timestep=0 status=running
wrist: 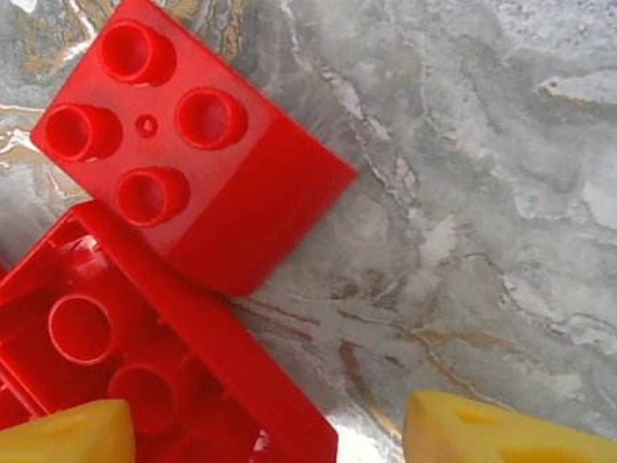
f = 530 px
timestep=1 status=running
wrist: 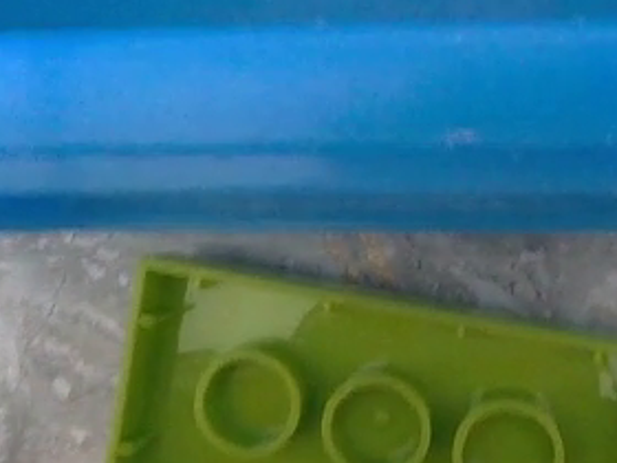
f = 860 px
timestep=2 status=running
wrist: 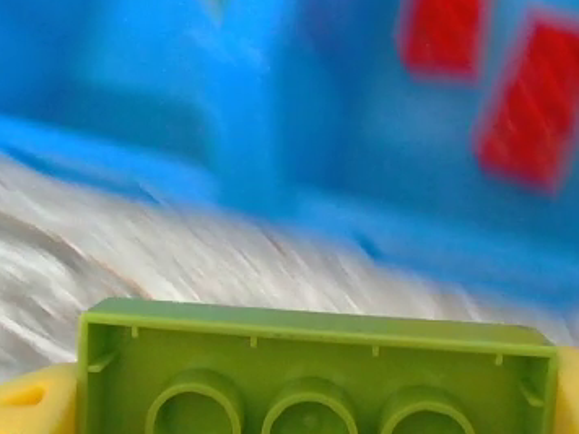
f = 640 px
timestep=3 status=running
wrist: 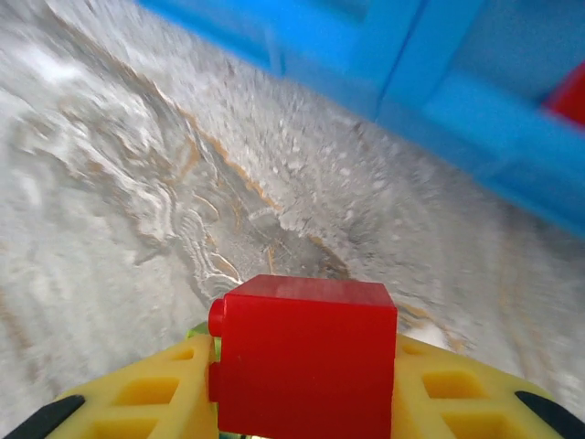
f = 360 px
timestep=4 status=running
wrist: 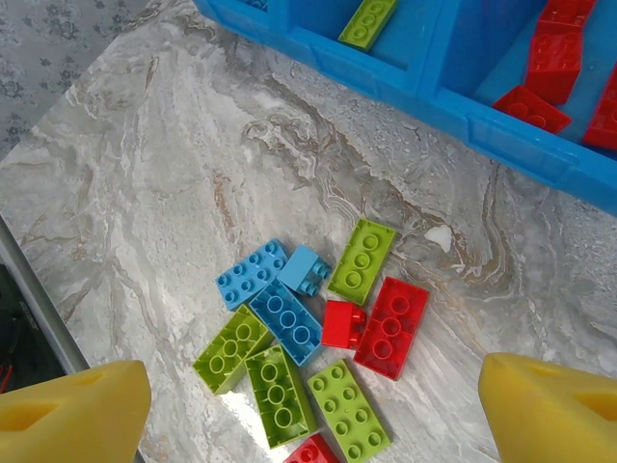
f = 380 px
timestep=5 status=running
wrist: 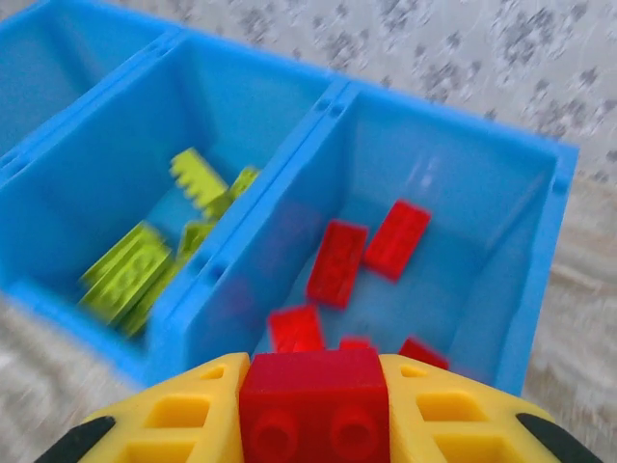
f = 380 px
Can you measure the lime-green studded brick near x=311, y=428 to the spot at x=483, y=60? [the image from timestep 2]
Roughly 9.0 inches.
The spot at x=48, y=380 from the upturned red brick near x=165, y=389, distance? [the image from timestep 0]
About 0.8 inches.
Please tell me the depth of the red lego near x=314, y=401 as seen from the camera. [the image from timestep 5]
The red lego near x=314, y=401 sits about 2.7 inches away.
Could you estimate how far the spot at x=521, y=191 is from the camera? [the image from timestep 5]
About 9.9 inches.
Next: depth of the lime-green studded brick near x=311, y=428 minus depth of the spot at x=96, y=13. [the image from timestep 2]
-9.7 inches.
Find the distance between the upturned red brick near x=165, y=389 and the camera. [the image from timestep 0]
Close to 3.6 inches.
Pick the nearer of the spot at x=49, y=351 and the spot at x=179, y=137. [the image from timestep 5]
It's the spot at x=49, y=351.
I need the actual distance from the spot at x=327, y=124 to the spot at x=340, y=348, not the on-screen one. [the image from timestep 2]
It's about 6.8 inches.
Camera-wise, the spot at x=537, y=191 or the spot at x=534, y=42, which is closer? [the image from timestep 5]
It looks like the spot at x=537, y=191 is nearer.
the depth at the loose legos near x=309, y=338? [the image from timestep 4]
Its depth is about 10.7 inches.
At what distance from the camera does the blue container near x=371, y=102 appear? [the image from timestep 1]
About 2.3 inches.
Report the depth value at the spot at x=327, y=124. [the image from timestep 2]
The spot at x=327, y=124 sits about 9.7 inches away.
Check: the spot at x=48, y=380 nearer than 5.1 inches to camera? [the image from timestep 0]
Yes.
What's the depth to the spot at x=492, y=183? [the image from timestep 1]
2.4 inches, roughly.
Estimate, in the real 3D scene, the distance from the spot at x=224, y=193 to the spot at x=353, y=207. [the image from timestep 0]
1.1 inches or so.
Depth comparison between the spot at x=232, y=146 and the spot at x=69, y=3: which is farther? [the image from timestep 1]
The spot at x=69, y=3, it's more distant.
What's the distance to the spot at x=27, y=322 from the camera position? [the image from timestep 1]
The spot at x=27, y=322 sits about 5.0 inches away.
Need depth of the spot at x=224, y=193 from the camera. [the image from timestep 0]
Approximately 3.4 inches.
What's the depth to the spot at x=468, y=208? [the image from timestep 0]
I'd say 4.0 inches.
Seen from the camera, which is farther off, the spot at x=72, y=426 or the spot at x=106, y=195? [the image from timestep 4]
The spot at x=106, y=195 is farther.
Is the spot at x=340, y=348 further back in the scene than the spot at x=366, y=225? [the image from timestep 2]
No.
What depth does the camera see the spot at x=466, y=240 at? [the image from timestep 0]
Its depth is about 4.0 inches.
